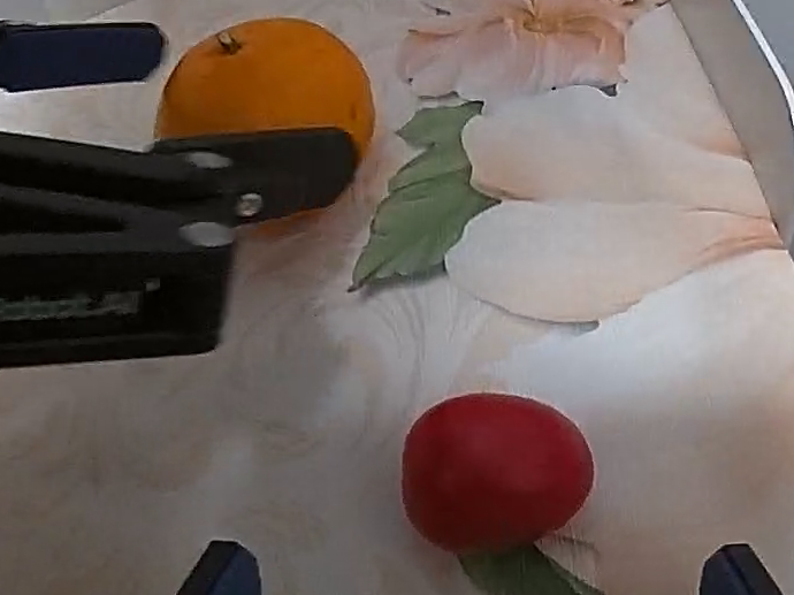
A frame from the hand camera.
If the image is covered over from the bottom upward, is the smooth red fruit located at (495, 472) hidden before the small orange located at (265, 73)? yes
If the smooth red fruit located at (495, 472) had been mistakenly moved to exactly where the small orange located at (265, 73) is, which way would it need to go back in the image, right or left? right
